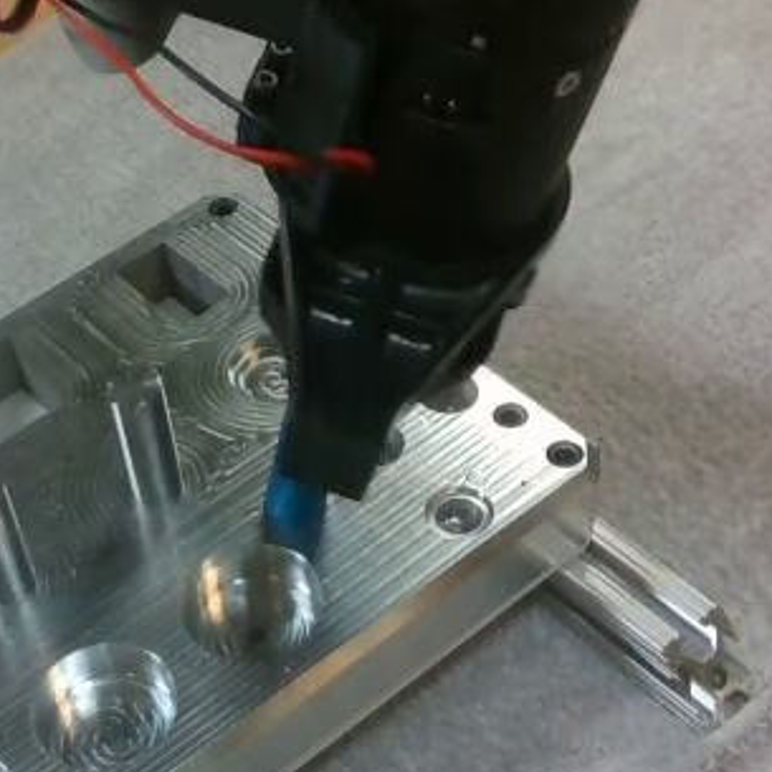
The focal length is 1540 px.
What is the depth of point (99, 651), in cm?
42.3
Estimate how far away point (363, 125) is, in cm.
30.0
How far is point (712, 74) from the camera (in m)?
0.626
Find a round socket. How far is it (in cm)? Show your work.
Position in the image: (107, 702)
Opposite edges: (36, 737), (170, 671)
Size in pixels = √((170 − 36)² + (737 − 671)²) = 149 px
Actual size ≈ 4.0 cm
Distance from the camera = focal length × actual size ÷ size in pixels = 1540 × 4.0 ÷ 149 = 41.3 cm
